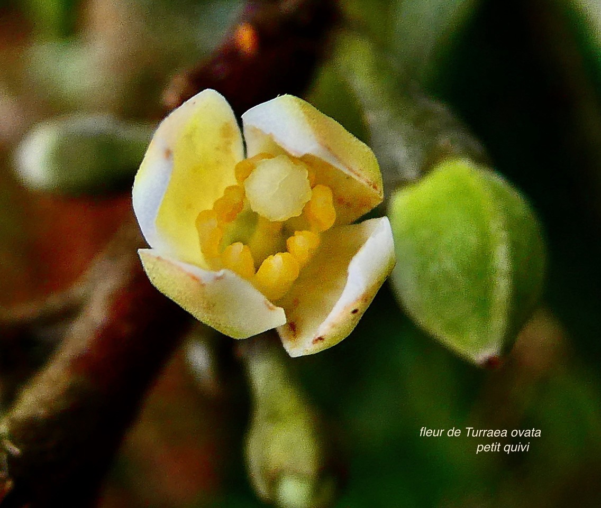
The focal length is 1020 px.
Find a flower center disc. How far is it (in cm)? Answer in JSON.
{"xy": [278, 188], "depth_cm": 4.3}
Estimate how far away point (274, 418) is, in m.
0.061
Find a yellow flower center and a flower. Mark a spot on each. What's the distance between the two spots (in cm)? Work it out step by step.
Yellow flower center: pixel (270, 221), depth: about 4.5 cm
Flower: pixel (262, 221), depth: about 4.5 cm
Difference across the image: about 0.0 cm
Depth difference = 4.5 - 4.5 = 0.0 cm
Straight-line distance = sqrt(difference across the image^2 + depth difference^2) = sqrt(0.0^2 + 0.0^2) = 0.0 cm
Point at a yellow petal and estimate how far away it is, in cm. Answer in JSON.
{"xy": [187, 173], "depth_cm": 4.3}
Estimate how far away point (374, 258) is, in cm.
3.8
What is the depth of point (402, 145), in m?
0.056
